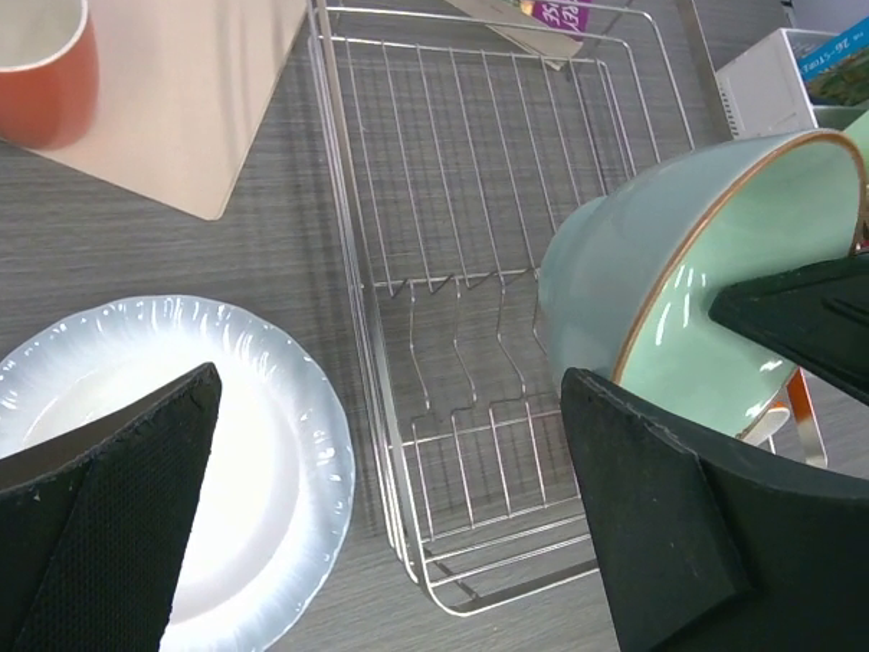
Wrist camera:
**Does the right side of the frame lie nearer to the plate near (272, 515) than the left side does?**
No

**A puck slides from the plate near (272, 515) horizontally toward the left border of the image. Will it go over the image's central vertical line?**
No

**If the pale green bowl near (769, 223) were slid straight up to the top edge of the photo, would it still be in the left half?**
No

